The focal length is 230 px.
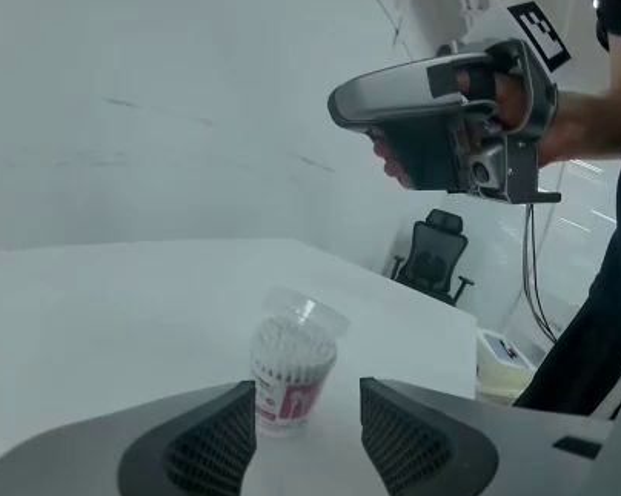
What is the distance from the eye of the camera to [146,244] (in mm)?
416

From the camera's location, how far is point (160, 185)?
1.941ft

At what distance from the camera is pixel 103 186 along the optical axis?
0.476 m

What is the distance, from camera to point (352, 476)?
0.385ft

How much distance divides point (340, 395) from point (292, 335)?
0.339ft

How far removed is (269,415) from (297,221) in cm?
96.9

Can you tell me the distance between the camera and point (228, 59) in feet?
1.960

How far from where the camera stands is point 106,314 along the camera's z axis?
20.6 cm

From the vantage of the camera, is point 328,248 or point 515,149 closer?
point 515,149

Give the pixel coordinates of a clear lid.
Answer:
(312, 317)

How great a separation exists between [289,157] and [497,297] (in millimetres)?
2626

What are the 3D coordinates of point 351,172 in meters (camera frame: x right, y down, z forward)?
(0.227, -0.426, 1.276)

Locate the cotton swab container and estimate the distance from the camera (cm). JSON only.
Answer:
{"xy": [285, 378], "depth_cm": 12.5}

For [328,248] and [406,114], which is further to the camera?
[328,248]

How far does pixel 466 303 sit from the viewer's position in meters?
2.279

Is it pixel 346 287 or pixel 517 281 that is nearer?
pixel 346 287

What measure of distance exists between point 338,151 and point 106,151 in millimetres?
972

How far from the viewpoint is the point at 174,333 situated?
0.217 meters

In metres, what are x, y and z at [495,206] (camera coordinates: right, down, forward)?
(1.914, -0.465, 2.039)
